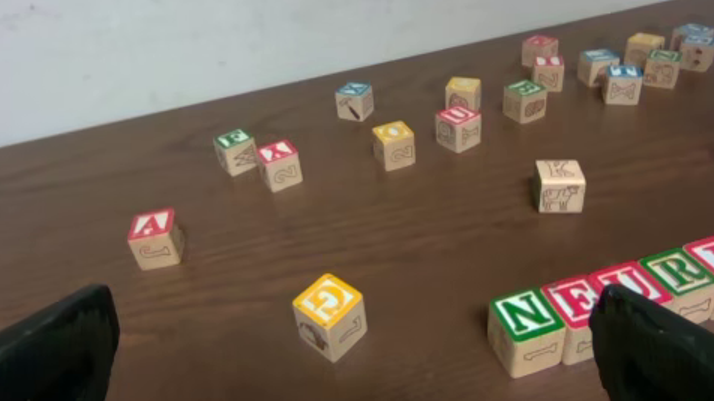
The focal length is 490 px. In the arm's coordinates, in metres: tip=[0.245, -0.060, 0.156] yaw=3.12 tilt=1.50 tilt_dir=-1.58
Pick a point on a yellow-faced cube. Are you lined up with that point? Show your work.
Yellow-faced cube: at (395, 147)
Going straight down, the gripper lands: below the image
Offset right in the image ≈ 0.024 m
Offset up in the image ≈ 0.298 m
Image right, in the arm's axes = (cos(yaw), sin(yaw)) = (cos(3.12), sin(3.12)) = (-1.000, 0.022)
Image up, in the arm's axes = (-sin(yaw), cos(yaw)) = (-0.022, -1.000)
Move = offset right · image right + offset up · image up = 0.024 · (-1.000, 0.022) + 0.298 · (-0.022, -1.000) = (-0.031, -0.297) m
New position = tip + move = (0.245, -0.060) + (-0.031, -0.297) = (0.214, -0.357) m
Distance to move = √((-0.031)² + (-0.297)²) = 0.299 m
Lined up (within 0.02 m)? 0.299 ≥ 0.02, so no
